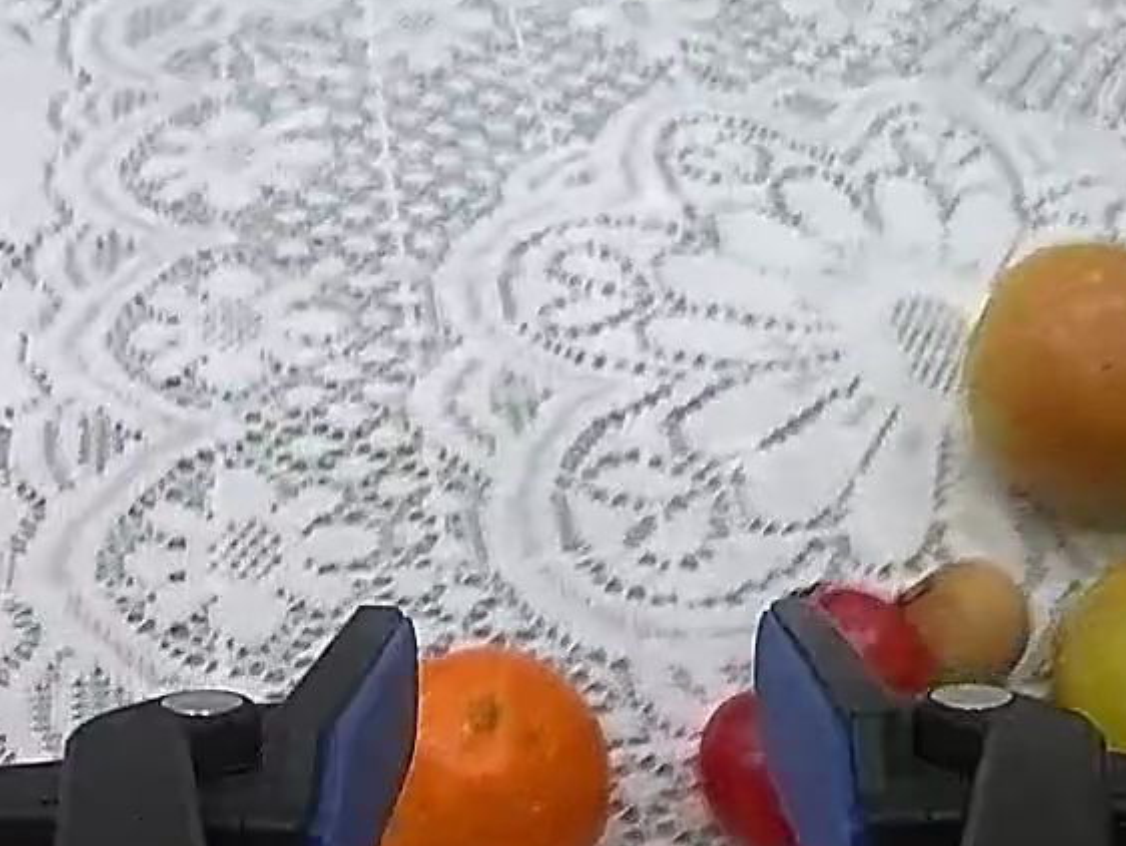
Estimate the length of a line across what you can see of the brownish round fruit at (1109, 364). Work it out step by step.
Physical span ≈ 6.0 cm
Endpoints: (1109, 245), (1109, 524)
Apparent span = 524 − 245 = 279 px
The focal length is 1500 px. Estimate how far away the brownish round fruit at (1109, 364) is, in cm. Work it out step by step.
Depth = focal length × physical span ÷ apparent span = 1500 × 6.0 ÷ 279 = 32.3 cm
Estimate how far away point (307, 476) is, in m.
0.33
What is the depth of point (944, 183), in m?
0.43
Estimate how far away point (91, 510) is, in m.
0.31
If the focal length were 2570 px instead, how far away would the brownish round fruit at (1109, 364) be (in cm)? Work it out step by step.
Depth = focal length × physical span ÷ apparent span = 2570 × 6.0 ÷ 279 = 55.3 cm
